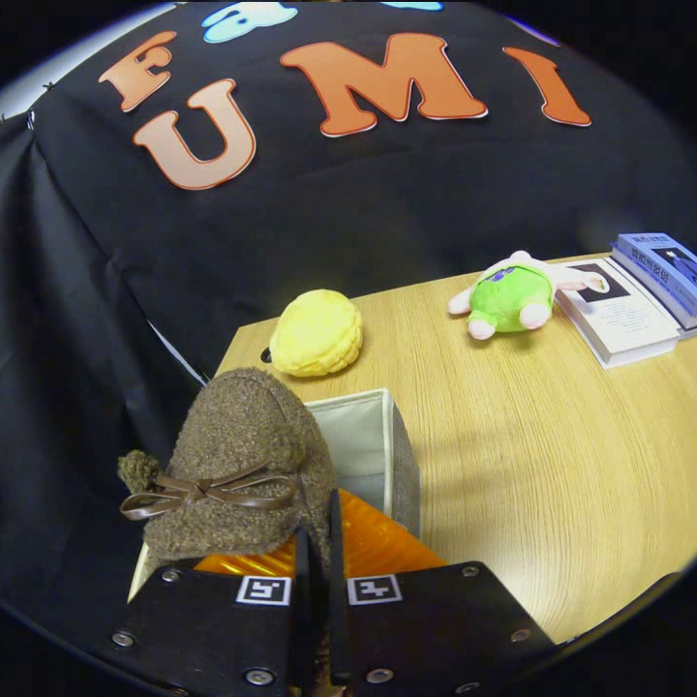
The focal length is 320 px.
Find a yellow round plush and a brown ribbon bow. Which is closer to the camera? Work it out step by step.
Yellow round plush: at (318, 335), depth ~ 47.2 cm
Brown ribbon bow: at (219, 487), depth ~ 11.6 cm
Comparison: 11.6 < 47.2
Closer to the camera: brown ribbon bow
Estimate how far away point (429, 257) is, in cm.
68.5
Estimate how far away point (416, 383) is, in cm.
45.3
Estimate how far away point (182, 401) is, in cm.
96.0
